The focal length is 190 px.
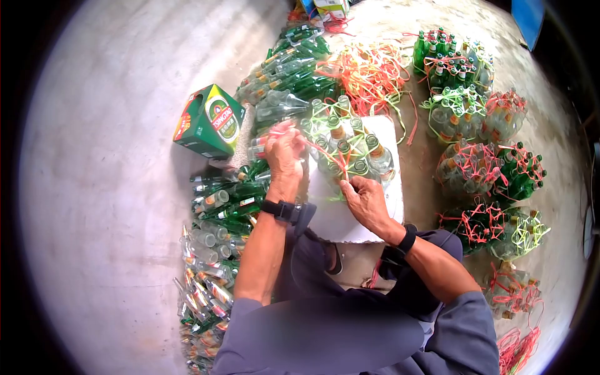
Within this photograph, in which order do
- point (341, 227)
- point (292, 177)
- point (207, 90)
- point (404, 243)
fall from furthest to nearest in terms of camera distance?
point (207, 90), point (341, 227), point (292, 177), point (404, 243)

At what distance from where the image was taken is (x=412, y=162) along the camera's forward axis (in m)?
0.79

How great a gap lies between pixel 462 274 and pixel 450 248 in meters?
0.08

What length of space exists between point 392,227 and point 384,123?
0.45 m

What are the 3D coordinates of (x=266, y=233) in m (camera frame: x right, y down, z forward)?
(-0.084, 0.081, 0.331)

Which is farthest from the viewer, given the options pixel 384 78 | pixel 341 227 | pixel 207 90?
pixel 384 78

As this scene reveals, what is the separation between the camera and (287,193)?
1.150ft

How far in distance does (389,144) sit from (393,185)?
138 millimetres

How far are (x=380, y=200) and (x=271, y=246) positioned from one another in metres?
0.21

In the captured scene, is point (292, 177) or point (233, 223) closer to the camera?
point (292, 177)

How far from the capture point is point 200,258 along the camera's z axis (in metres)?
0.75

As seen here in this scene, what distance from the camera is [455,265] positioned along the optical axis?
24.4 centimetres

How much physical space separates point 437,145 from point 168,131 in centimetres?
129.2

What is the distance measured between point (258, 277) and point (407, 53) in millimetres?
1369

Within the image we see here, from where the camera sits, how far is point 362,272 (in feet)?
2.55

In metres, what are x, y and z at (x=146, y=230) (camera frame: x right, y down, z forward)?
(-0.828, 0.210, 0.674)

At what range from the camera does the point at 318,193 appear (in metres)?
0.68

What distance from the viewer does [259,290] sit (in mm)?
298

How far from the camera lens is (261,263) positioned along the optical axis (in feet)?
1.03

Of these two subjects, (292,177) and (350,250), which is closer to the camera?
(292,177)

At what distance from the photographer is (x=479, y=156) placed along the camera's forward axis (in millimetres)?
516

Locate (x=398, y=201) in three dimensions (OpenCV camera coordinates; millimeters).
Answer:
(278, 45, 584)
